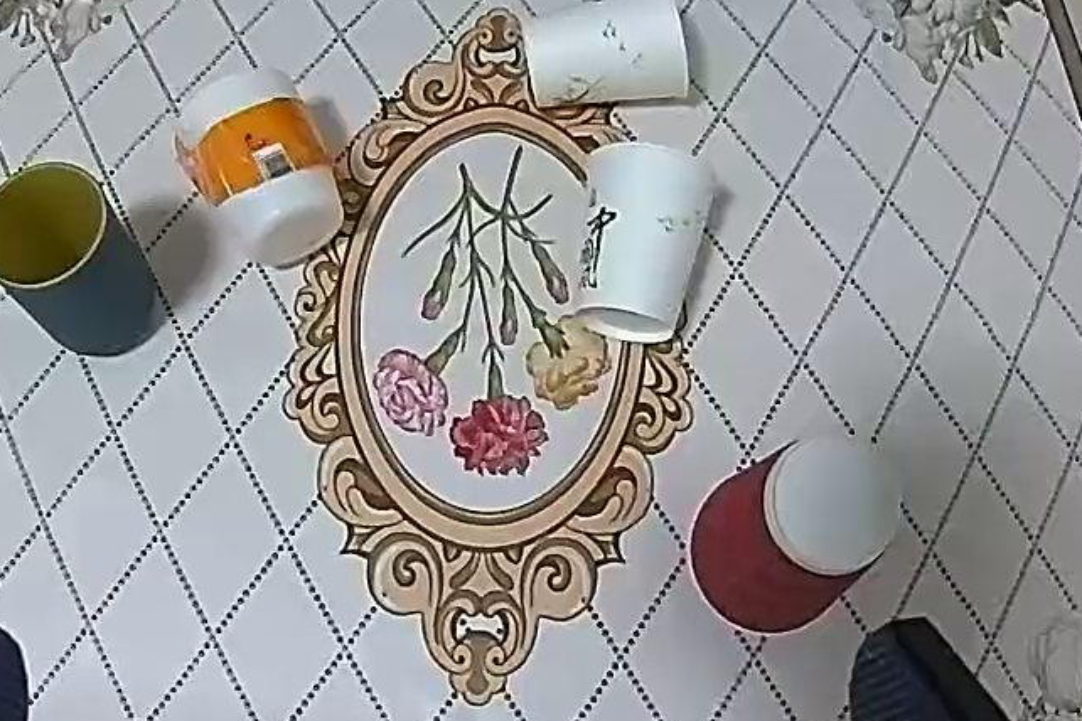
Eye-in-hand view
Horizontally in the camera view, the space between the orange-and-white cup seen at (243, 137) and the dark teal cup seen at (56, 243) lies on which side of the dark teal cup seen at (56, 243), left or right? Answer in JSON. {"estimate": "right"}
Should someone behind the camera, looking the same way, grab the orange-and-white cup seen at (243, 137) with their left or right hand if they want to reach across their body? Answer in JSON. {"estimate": "right"}
